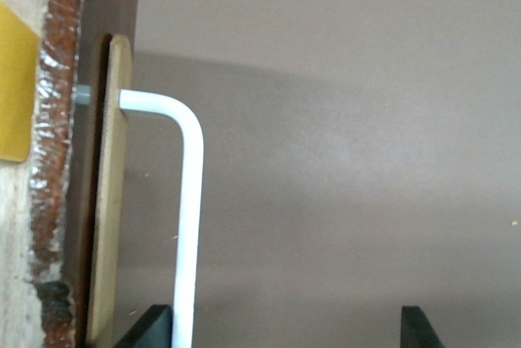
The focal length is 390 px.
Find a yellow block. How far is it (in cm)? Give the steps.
Position in the image: (11, 78)
Edges: (15, 14), (15, 162)
Size in pixels = 162 - 14 = 148 px
Actual size ≈ 4.1 cm
Distance from the camera = focal length × actual size / size in pixels = 390 × 4.1 / 148 = 10.8 cm
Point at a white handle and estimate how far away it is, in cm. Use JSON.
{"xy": [190, 236], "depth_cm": 13.4}
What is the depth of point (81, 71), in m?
0.115
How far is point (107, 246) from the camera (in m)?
0.135
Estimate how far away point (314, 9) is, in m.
0.330
